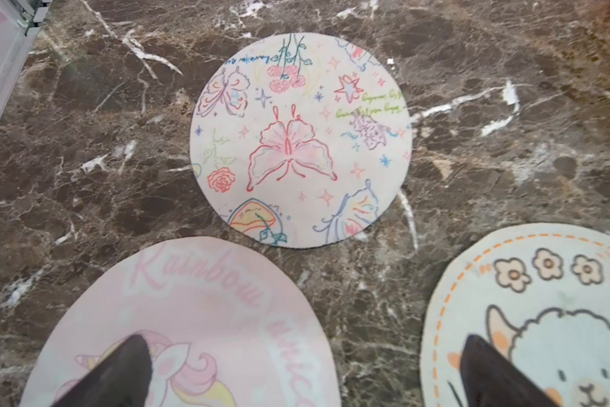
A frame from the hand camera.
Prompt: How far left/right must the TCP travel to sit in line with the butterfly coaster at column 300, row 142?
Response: 0.005 metres left

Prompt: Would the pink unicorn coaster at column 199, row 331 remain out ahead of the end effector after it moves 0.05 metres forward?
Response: yes

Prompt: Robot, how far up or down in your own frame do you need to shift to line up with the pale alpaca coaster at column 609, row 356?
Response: 0.083 metres down

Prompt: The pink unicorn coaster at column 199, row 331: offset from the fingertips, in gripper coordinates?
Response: 0.064 metres left, then 0.084 metres down, then 0.072 metres forward

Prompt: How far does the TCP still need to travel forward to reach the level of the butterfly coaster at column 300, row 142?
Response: 0.167 metres

